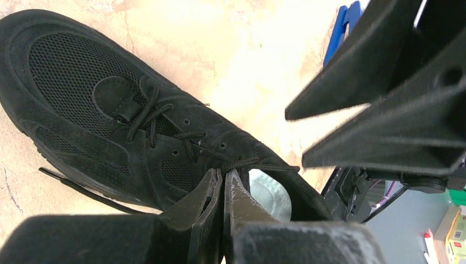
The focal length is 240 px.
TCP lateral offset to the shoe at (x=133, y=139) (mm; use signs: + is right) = -60
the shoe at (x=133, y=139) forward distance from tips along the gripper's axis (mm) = 20
